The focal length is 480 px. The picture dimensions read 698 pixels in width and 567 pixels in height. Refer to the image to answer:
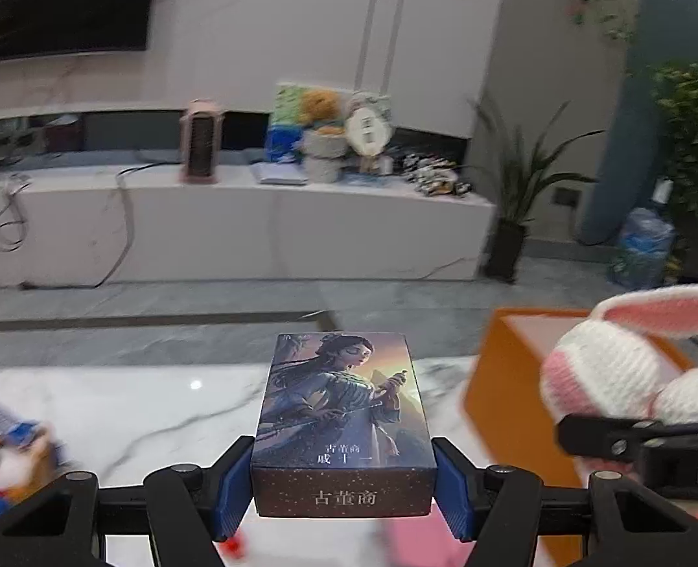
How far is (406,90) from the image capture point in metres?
1.651

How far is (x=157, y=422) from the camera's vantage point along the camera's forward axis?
38.6 centimetres

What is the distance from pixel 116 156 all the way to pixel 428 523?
5.176 ft

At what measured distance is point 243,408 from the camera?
423mm

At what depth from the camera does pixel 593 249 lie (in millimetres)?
2294

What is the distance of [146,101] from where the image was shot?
1.398 metres

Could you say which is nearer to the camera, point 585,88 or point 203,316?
point 203,316

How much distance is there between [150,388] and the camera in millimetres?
423

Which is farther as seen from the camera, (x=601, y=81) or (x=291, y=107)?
(x=601, y=81)

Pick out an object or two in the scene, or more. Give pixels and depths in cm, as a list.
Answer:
- container (499,391): 41.2 cm
- dark picture-printed card box (345,416): 14.1 cm
- marble table (135,411): 39.3 cm

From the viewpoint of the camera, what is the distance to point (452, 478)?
11.2 centimetres

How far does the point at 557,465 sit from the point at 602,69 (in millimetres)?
2114

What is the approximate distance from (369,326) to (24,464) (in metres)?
1.172

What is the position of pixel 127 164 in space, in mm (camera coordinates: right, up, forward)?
(-731, 410, 1472)

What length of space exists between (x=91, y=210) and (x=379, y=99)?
3.300 ft

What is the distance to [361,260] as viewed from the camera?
5.294 feet

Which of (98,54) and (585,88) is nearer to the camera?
(98,54)

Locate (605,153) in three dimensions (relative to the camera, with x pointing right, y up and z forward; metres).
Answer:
(1.224, 0.650, 2.048)
